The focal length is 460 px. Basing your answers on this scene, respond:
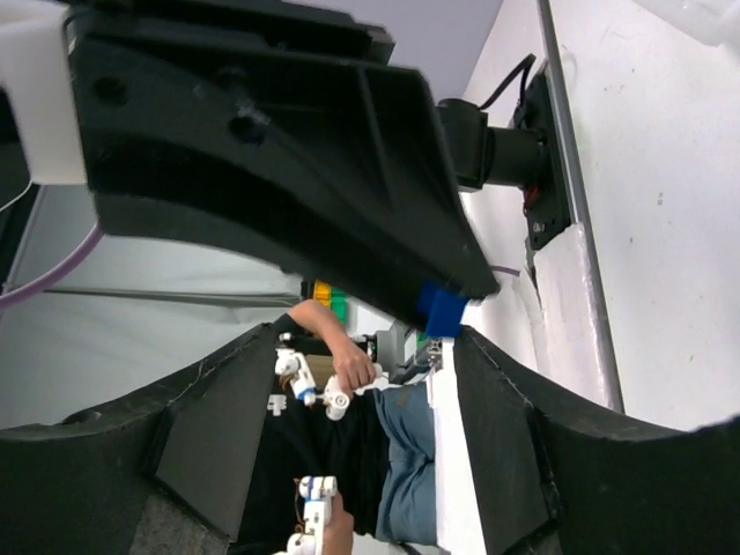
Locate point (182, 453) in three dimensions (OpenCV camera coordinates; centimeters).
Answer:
(-3.5, 3.2, 8.1)

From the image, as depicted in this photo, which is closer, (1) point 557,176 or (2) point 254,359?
(2) point 254,359

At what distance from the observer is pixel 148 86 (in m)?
0.11

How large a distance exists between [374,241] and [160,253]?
2.48m

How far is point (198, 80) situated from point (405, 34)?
2.210 feet

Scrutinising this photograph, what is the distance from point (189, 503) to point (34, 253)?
2665 mm

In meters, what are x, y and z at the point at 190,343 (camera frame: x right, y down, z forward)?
(-0.922, 0.336, 2.212)

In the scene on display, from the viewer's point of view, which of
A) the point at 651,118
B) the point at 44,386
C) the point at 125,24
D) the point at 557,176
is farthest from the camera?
the point at 44,386

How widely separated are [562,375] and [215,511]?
404mm

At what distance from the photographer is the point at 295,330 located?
1.15 meters

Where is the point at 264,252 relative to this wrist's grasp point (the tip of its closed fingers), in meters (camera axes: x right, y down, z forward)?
(-0.032, -0.026, -0.003)

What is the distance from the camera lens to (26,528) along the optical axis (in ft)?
0.17

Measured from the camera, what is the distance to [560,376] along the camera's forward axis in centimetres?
44.1

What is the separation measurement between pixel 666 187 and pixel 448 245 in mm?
268

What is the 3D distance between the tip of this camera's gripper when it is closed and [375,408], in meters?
1.03

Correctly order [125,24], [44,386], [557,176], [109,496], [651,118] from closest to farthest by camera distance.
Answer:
[109,496] < [125,24] < [651,118] < [557,176] < [44,386]

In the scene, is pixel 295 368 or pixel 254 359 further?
pixel 295 368

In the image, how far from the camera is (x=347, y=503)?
3.441ft

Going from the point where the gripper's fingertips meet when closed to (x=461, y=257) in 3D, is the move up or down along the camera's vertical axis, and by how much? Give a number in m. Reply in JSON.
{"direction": "up", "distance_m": 0.024}

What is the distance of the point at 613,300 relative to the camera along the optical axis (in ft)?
1.22

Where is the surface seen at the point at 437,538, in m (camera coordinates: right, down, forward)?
(0.110, 0.496, 0.850)

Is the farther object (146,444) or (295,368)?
(295,368)

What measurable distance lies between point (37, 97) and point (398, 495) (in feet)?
3.46

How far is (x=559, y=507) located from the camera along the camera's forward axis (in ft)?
0.20

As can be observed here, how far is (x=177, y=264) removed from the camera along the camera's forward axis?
232.4cm

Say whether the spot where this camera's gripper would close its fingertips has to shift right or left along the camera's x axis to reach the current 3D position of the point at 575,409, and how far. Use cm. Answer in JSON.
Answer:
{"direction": "right", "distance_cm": 3.9}

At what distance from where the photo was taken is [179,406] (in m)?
0.08
